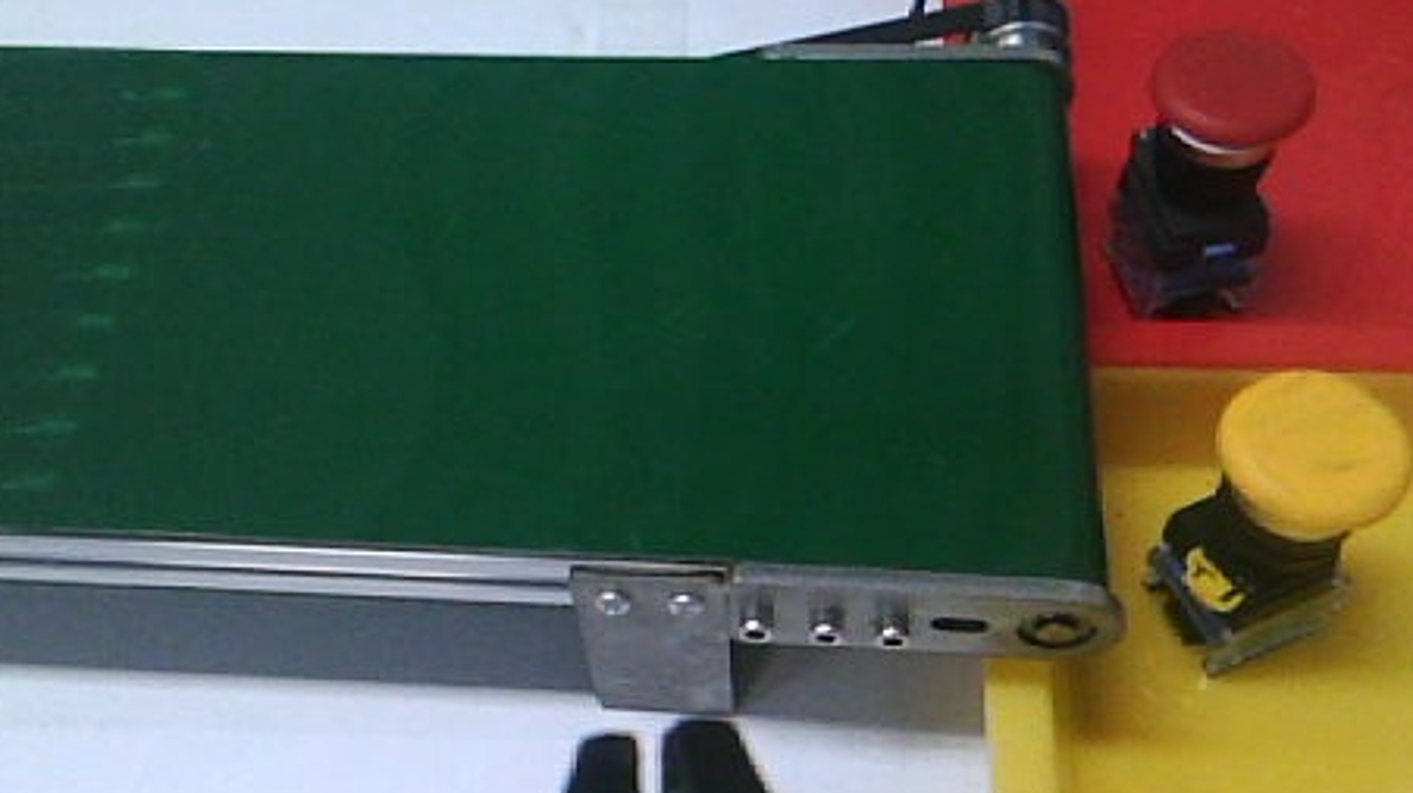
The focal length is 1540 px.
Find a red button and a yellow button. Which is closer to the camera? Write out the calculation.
Red button: at (1235, 89), depth ~ 37.4 cm
Yellow button: at (1314, 456), depth ~ 31.7 cm
Comparison: 31.7 < 37.4
Closer: yellow button
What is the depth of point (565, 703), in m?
0.381
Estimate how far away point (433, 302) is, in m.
0.362
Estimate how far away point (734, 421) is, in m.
0.339
